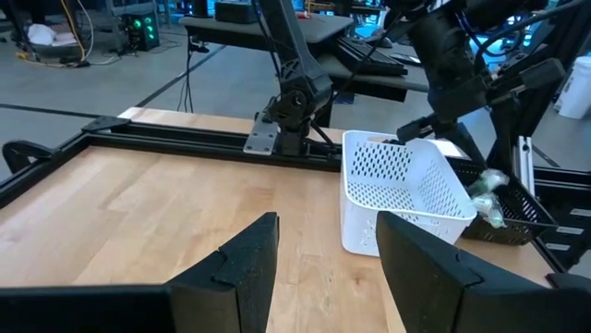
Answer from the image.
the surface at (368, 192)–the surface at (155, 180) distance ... 33.7 cm
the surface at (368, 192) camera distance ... 48.5 cm
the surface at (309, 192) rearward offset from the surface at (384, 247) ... 37.5 cm
